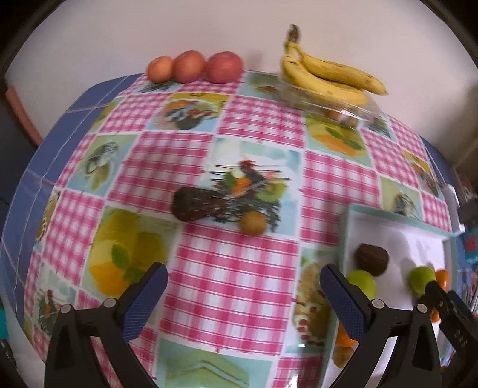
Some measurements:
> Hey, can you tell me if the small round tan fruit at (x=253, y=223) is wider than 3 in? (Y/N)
N.
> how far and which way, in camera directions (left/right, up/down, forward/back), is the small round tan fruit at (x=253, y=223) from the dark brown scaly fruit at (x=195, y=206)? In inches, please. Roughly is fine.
Right by 2 in, down by 1 in, forward by 0 in.
